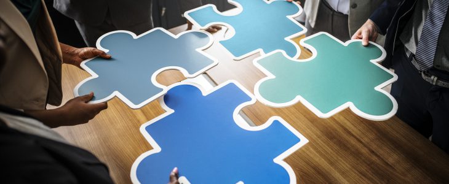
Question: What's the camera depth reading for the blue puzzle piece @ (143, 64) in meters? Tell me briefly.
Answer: The blue puzzle piece @ (143, 64) sits about 1.59 m away.

